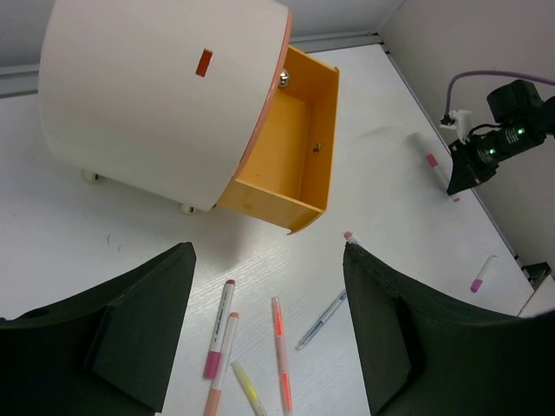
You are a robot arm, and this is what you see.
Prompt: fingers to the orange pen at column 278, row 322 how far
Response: Something like 35.2 cm.

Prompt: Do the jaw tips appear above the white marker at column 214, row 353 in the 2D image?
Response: Yes.

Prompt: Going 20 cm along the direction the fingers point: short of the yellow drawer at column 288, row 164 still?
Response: Yes

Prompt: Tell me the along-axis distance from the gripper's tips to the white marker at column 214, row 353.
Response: 5.1 cm or so.

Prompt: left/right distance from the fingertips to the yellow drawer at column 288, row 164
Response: Just about 1.9 cm to the right.

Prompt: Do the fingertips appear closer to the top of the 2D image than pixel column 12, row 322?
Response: Yes.

